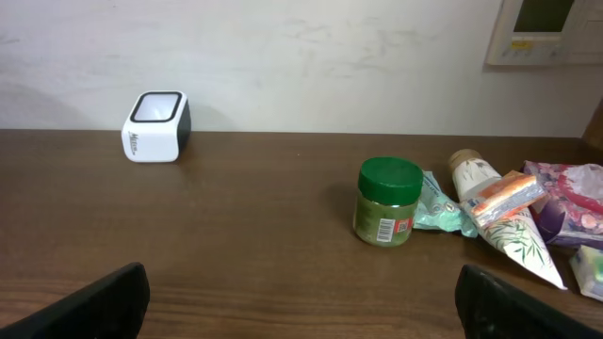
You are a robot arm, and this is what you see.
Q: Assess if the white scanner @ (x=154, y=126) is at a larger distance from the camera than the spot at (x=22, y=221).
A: Yes
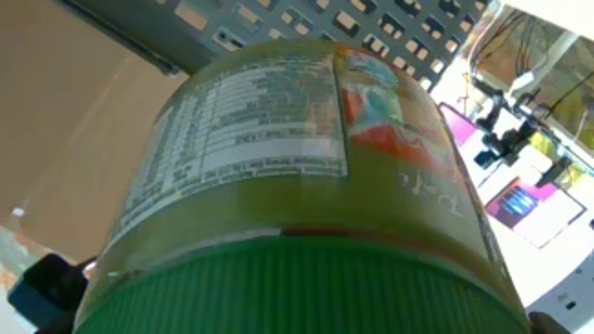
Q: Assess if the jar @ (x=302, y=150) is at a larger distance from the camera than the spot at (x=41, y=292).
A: No
